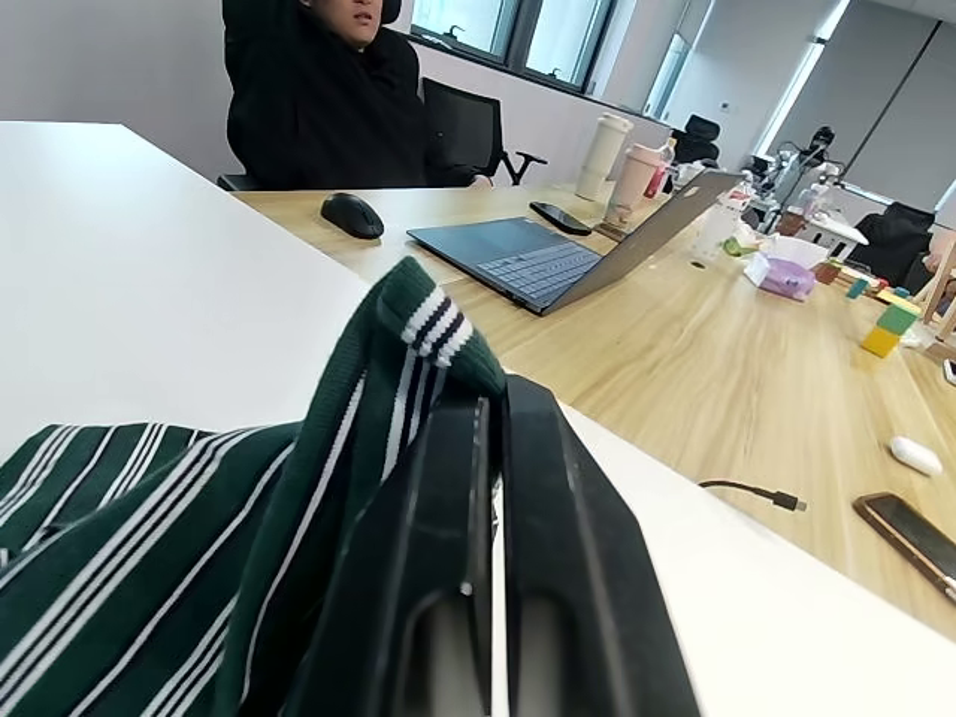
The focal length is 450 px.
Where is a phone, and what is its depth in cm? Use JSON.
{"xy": [891, 516], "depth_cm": 41.5}
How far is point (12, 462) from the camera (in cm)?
21.4
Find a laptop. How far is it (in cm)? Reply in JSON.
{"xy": [542, 269], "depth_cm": 68.8}
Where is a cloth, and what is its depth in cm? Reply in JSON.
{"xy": [100, 581], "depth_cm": 17.0}
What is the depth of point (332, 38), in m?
0.92
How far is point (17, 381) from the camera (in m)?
0.27
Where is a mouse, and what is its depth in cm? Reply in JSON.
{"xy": [350, 212], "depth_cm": 63.6}
